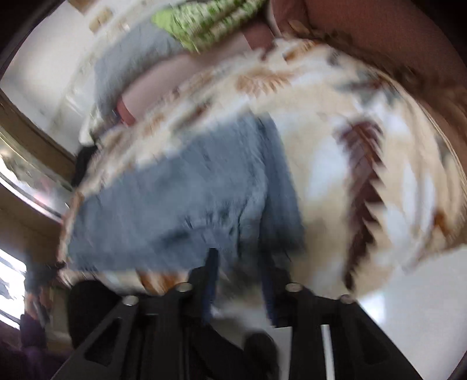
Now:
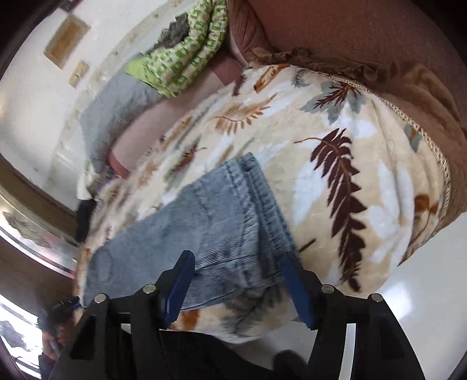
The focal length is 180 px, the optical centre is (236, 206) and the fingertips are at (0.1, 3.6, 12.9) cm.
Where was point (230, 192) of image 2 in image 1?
[240, 151]
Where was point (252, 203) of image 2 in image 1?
[262, 165]
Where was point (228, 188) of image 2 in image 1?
[239, 146]
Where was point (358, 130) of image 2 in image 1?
[390, 124]
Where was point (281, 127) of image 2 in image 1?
[308, 98]
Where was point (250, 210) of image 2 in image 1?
[259, 172]
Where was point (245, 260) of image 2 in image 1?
[243, 229]
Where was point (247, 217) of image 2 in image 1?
[255, 179]
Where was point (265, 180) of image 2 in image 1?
[281, 145]
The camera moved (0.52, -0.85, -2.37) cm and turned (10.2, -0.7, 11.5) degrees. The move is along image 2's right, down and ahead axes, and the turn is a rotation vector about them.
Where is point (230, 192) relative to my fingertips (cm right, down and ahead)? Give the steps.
In image 1: (240, 151)
Lens distortion: small
Without the rotation = (240, 151) rotated by (-10.2, 0.7, -11.5) degrees = (234, 184)
Parallax in y = 184 − 192 = -8 px, too small to triangulate
Depth ≈ 20.1 cm
Right of the camera = (x − centre x) × depth ÷ focal length = (230 − 236) × 20.1 ÷ 180 = -0.7 cm
Down from the camera = (y − centre y) × depth ÷ focal length = (192 − 206) × 20.1 ÷ 180 = -1.6 cm
Offset = (right, down, depth) − fingertips = (-0.7, -1.6, 20.1) − (0.1, 3.6, 12.9) = (-0.8, -5.2, 7.2) cm
Would the fingertips close on that exact spot? no
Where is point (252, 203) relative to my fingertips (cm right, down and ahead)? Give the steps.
In image 1: (262, 165)
Lens distortion: small
Without the rotation = (262, 165) rotated by (-10.2, 0.7, -11.5) degrees = (258, 193)
Parallax in y = 193 − 203 = -10 px
Pixels from centre = 193 − 206 = -13 px
Depth = (focal length × move down − pixels from centre × move ahead) ÷ parallax = (180 × (-0.85) − (-13) × (-2.37)) ÷ (-10) = (-153 − 30.81) ÷ (-10) = -183.81 ÷ (-10) = 18.4 cm
Right of the camera = (x − centre x) × depth ÷ focal length = (252 − 236) × 18.4 ÷ 180 = 1.6 cm
Down from the camera = (y − centre y) × depth ÷ focal length = (203 − 206) × 18.4 ÷ 180 = -0.3 cm
Offset = (right, down, depth) − fingertips = (1.6, -0.3, 18.4) − (0.1, 3.6, 12.9) = (1.5, -3.9, 5.5) cm
Would the fingertips close on that exact spot? no
